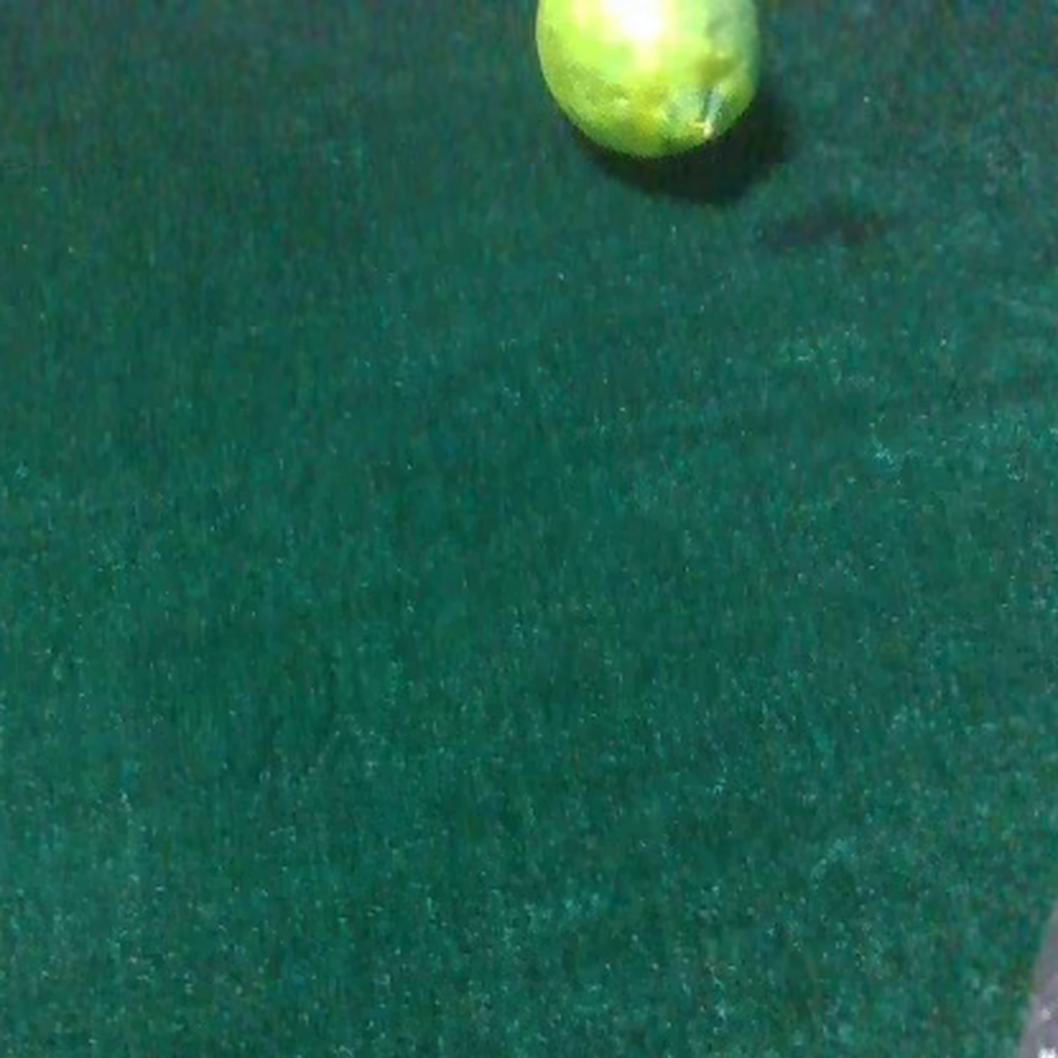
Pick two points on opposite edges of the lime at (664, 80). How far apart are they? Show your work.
Physical span: about 6.6 cm
Edge pixels: (544, 80), (758, 80)
Apparent span = 758 - 544 = 214 px
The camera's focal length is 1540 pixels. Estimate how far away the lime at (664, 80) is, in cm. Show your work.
Distance = focal length * physical span / apparent span = 1540 * 6.6 / 214 = 47.5 cm
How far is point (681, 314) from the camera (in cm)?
47.1
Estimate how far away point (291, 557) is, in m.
0.432
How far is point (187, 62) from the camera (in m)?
0.546
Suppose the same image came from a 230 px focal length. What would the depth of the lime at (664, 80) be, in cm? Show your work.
Distance = focal length * physical span / apparent span = 230 * 6.6 / 214 = 7.1 cm
